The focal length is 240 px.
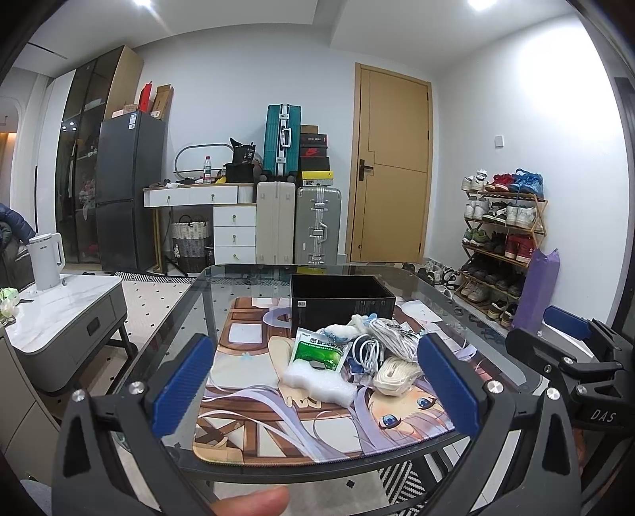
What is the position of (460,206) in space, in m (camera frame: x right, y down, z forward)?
(1.385, -0.550, 2.007)

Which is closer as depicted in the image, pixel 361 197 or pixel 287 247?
pixel 287 247

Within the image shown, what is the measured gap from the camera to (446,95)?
1929 millimetres

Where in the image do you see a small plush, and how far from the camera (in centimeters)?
(341, 332), 32.9 centimeters

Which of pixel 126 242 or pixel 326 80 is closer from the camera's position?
pixel 126 242

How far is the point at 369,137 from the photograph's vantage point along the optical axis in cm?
217.5

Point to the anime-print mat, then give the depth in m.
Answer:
(278, 429), 0.211 m

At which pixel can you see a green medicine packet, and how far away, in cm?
(318, 351), 32.0 cm

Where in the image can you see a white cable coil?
[367, 353]

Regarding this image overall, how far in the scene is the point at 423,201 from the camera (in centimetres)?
244.1

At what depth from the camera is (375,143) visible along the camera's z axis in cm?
219.9

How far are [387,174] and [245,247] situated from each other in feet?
5.143

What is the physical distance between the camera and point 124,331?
72.8 centimetres

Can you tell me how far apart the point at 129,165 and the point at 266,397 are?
213.7 centimetres

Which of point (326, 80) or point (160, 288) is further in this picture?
point (326, 80)

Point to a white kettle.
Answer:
(46, 260)

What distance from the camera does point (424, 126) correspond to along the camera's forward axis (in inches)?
86.48

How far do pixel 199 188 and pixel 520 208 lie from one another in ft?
7.317

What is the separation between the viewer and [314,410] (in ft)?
0.791

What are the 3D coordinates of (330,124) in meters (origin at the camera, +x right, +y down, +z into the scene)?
(0.135, -1.350, 2.096)

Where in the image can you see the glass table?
(436, 296)

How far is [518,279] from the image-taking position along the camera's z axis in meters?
1.205

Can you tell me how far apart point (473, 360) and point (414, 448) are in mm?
216
